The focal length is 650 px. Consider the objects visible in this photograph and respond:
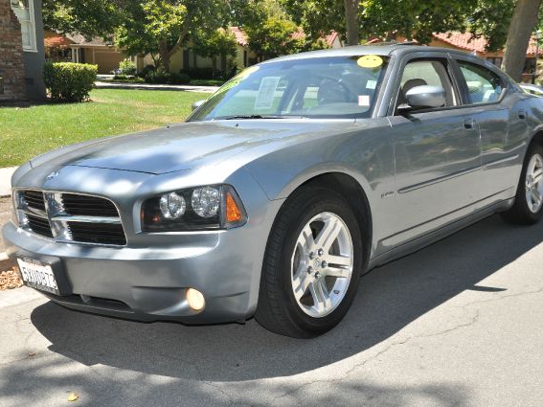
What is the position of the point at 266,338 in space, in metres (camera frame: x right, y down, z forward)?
(-0.03, 0.81, 3.91)

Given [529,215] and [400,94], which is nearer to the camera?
[400,94]

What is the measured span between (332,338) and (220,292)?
0.95 m

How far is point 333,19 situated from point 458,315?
28.4 m

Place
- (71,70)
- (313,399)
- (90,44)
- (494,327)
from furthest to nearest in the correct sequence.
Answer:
(90,44), (71,70), (494,327), (313,399)

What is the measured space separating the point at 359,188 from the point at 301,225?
0.64 meters

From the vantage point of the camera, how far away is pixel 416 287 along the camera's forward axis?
4746 millimetres

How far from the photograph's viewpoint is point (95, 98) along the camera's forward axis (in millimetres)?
21154

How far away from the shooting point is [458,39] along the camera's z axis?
6276cm

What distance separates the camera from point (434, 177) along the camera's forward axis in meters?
4.61

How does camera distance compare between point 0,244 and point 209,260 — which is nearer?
point 209,260

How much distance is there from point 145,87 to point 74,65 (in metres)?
16.3

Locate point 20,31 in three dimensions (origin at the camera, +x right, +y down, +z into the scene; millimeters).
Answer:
(-7250, -4982, 18849)

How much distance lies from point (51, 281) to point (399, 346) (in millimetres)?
1982

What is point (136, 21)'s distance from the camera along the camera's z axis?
4123 centimetres

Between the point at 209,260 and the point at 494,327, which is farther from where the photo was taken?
the point at 494,327

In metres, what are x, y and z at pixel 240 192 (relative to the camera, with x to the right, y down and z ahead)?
(-0.15, -0.06, 3.26)

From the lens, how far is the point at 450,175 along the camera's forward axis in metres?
4.80

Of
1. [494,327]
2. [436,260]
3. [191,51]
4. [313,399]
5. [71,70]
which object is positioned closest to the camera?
[313,399]

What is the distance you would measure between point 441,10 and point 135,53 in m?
35.1

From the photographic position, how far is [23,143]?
11.4 metres

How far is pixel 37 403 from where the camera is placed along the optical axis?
3172 millimetres

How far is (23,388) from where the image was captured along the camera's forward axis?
3342mm
